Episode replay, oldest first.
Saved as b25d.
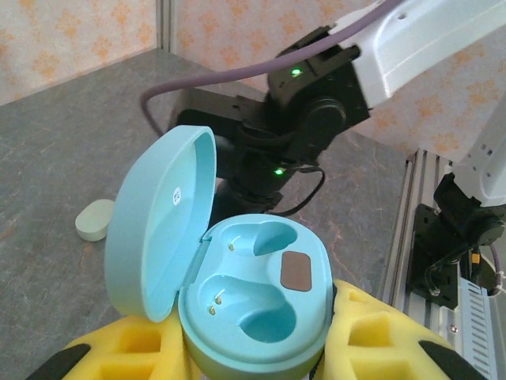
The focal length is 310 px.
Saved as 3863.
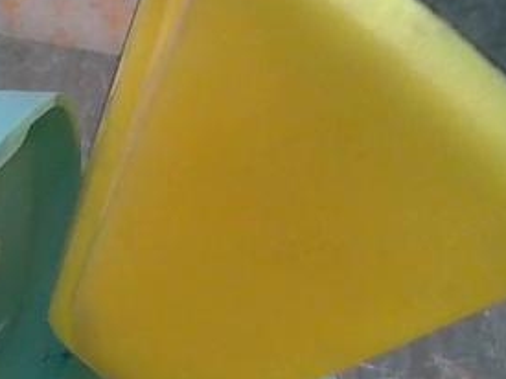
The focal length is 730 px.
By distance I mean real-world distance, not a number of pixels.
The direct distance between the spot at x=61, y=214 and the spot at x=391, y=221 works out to 64 mm.
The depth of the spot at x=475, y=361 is 465 mm.
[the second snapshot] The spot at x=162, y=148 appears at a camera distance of 50 mm.
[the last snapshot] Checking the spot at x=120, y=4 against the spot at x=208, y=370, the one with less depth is the spot at x=208, y=370.
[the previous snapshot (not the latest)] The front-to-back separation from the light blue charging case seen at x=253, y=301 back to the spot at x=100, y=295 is 273 mm.
